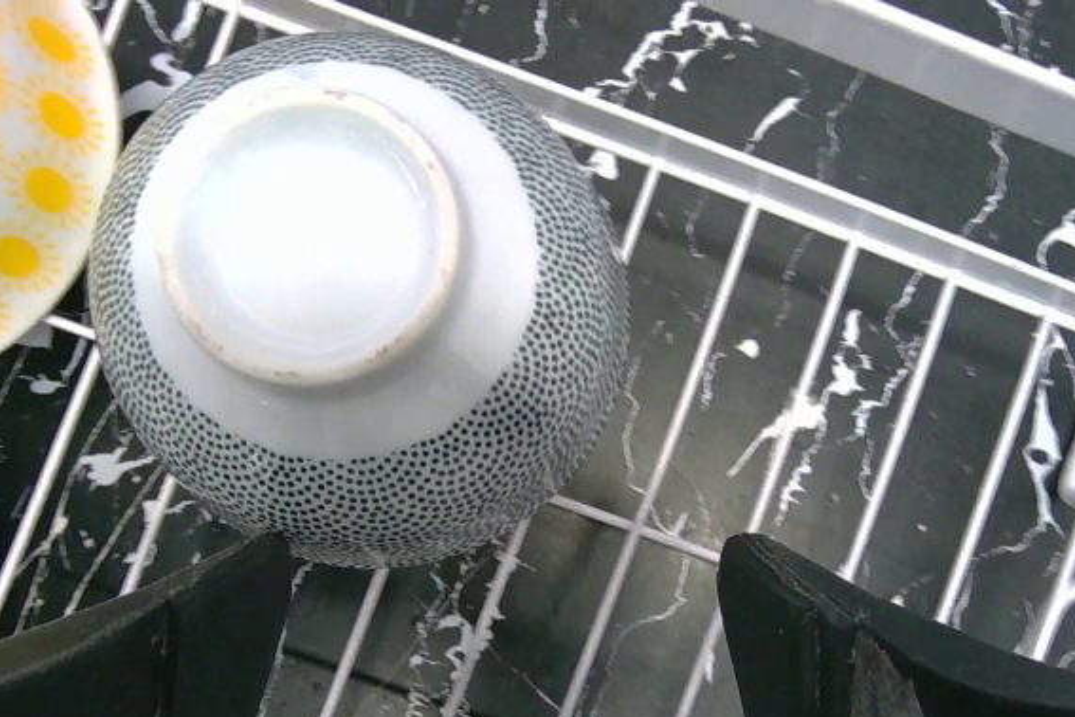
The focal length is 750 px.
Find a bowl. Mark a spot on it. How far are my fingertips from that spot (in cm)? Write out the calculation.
Where the fingertips would meet: at (504, 546), depth ≈ 14.9 cm
Bowl: at (361, 285), depth ≈ 11.7 cm
Forward = object depth - fingertip depth = 11.7 - 14.9 = -3.2 cm
Right of the fingertips ≈ -2.1 cm
Down from the fingertips ≈ -4.4 cm
Distance = sqrt(forward^2 + right^2 + down^2) = sqrt((-3.2)^2 + (-2.1)^2 + (-4.4)^2) = 5.8 cm
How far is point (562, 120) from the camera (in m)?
0.175
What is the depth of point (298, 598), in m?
0.215
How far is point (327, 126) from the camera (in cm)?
11.6
